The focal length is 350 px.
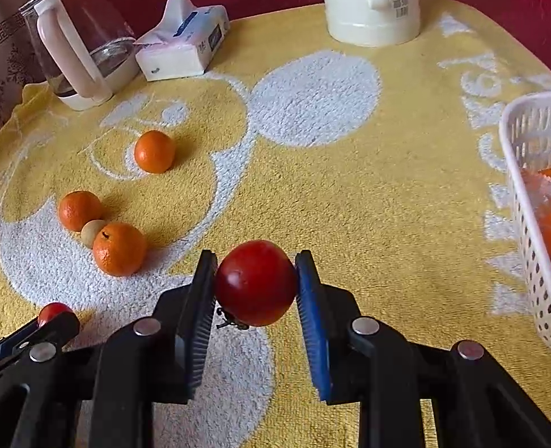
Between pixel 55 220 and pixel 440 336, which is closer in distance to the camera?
pixel 440 336

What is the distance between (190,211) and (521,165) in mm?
246

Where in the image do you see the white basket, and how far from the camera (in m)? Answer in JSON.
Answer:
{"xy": [535, 121], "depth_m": 0.169}

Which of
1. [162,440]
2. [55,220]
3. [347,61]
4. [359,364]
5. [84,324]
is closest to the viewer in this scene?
[359,364]

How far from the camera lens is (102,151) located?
344 mm

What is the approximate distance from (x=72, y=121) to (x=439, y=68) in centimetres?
47.7

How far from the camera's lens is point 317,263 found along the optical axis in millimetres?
220

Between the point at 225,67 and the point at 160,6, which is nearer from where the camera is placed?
the point at 225,67

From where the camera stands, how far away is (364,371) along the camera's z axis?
0.248ft

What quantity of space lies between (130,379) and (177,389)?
12mm

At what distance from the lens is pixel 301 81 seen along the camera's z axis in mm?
336

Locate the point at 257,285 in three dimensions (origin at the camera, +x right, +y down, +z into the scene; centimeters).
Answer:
(-0.6, 2.0, 11.0)

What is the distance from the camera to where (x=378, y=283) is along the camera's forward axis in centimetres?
20.2

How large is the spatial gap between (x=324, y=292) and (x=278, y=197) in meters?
0.164

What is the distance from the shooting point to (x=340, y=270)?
21.4 centimetres

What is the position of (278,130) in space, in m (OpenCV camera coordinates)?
(0.003, -0.083, 0.303)

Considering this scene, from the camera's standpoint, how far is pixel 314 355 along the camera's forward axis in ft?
0.276

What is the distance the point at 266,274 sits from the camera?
0.366ft
